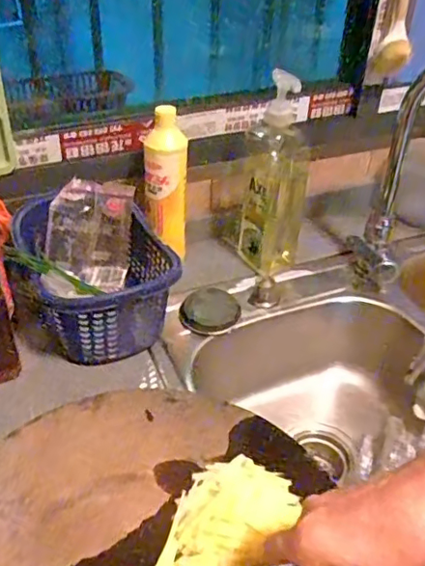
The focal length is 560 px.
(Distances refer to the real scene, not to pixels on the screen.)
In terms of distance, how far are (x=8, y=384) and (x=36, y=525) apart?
224mm

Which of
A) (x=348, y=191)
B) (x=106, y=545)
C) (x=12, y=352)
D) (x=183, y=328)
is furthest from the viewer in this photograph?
(x=348, y=191)

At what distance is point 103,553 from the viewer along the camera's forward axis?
1.529 feet

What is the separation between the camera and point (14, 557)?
0.46 m

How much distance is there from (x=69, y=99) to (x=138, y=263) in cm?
24.8

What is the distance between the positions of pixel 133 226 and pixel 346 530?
536 millimetres

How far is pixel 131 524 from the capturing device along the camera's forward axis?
0.49m

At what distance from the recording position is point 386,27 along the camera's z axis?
0.81 m

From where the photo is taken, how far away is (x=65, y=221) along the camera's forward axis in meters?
0.77

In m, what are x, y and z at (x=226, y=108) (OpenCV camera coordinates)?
(0.021, -0.264, 0.834)

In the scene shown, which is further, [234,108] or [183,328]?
[234,108]

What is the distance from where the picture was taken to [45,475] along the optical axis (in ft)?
1.71

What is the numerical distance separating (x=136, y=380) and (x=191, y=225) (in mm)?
287

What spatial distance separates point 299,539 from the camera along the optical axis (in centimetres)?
34.7

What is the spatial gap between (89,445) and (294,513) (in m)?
0.20

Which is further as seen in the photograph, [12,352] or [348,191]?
[348,191]

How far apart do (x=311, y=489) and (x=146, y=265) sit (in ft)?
1.29

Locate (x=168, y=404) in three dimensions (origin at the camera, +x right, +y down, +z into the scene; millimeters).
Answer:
(-47, 129, 597)

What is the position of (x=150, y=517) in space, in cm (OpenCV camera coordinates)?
(-5.5, 20.6, 49.5)

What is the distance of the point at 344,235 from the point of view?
97.7 cm

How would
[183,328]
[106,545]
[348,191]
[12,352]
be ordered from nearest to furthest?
1. [106,545]
2. [12,352]
3. [183,328]
4. [348,191]

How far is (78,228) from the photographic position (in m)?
0.78

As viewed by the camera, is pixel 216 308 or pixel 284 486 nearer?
pixel 284 486
